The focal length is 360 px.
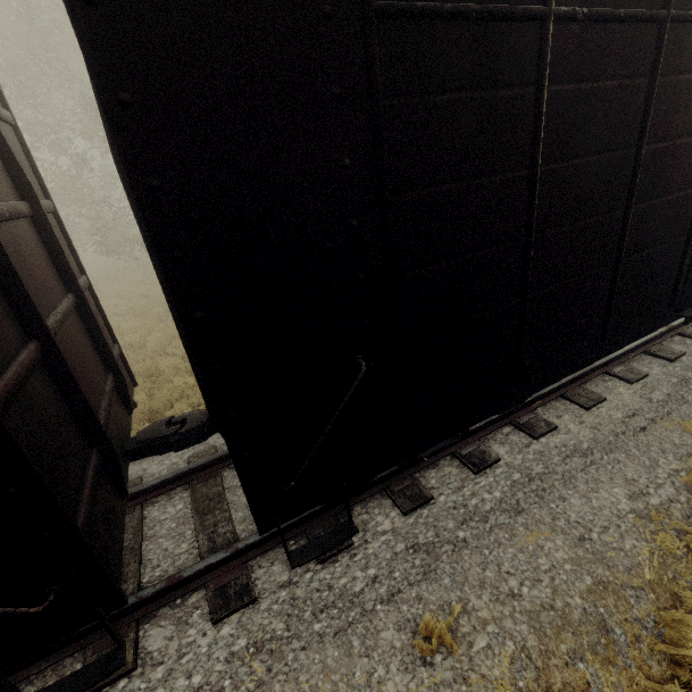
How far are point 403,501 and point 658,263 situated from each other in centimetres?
389

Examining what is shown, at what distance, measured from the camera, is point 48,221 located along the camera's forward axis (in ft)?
11.1

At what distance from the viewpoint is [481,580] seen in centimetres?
345

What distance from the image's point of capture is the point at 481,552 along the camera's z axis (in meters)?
3.69

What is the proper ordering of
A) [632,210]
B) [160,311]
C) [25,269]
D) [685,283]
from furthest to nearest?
1. [160,311]
2. [685,283]
3. [632,210]
4. [25,269]

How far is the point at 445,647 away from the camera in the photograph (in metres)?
3.03

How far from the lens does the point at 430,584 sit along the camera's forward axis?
11.4 ft

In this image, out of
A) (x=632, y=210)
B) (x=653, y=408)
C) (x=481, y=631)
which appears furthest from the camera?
(x=653, y=408)

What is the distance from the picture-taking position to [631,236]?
359 cm

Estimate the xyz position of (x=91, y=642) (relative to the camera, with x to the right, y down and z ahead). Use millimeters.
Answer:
(-2253, 2623, 3247)

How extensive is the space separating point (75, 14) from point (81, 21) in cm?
2

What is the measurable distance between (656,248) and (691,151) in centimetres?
93

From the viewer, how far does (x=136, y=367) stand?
8791 millimetres

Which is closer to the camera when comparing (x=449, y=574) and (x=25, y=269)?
(x=25, y=269)

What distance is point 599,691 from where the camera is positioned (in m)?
2.85

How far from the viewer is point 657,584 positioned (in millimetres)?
3351

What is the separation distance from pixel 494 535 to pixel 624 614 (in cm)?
114

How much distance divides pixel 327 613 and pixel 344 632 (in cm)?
21

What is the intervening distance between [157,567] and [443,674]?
9.72ft

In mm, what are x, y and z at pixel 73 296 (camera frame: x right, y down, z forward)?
(-2730, -501, 3657)

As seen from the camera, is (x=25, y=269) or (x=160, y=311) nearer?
(x=25, y=269)

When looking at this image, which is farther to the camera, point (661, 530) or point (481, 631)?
point (661, 530)

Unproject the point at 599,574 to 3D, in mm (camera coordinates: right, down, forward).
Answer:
(2363, 2130, 3385)
